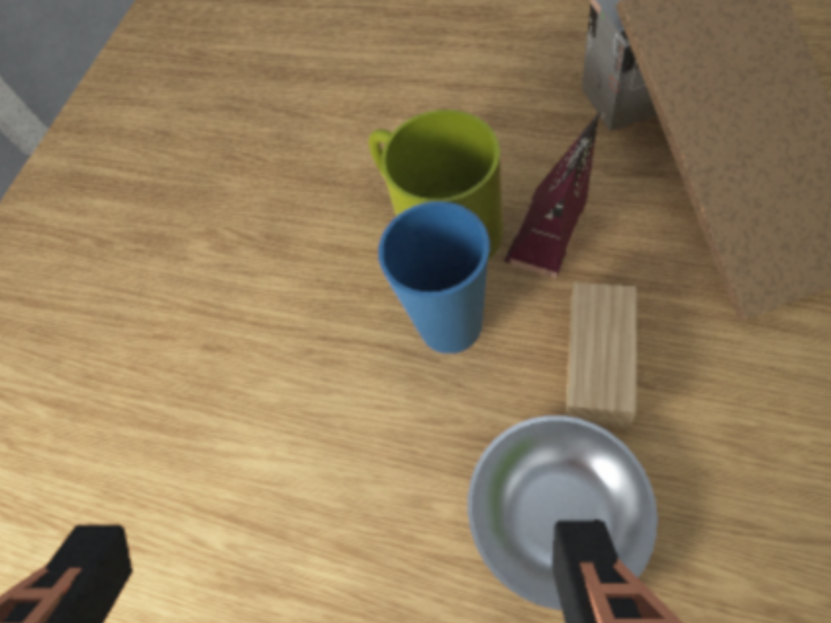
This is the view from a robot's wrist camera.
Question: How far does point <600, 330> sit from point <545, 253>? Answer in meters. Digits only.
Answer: 0.073

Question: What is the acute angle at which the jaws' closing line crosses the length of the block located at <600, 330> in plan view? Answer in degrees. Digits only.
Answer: 81

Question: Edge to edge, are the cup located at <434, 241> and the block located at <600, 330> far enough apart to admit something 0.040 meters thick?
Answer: Yes.

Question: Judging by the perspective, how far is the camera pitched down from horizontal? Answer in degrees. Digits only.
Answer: 62

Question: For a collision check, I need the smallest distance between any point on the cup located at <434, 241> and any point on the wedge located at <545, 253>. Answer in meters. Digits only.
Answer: 0.044

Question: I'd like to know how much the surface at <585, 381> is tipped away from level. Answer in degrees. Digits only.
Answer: 0

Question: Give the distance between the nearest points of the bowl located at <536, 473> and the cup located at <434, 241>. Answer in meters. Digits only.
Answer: 0.072

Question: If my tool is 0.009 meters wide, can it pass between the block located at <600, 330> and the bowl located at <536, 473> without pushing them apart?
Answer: No.

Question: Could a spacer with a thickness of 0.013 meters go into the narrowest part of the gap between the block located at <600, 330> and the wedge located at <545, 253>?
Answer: Yes.

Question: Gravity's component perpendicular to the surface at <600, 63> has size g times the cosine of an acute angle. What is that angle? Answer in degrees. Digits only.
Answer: 90

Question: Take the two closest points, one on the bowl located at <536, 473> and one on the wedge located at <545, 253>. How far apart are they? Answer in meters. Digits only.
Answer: 0.119

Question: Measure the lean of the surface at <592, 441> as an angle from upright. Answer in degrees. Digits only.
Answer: 40

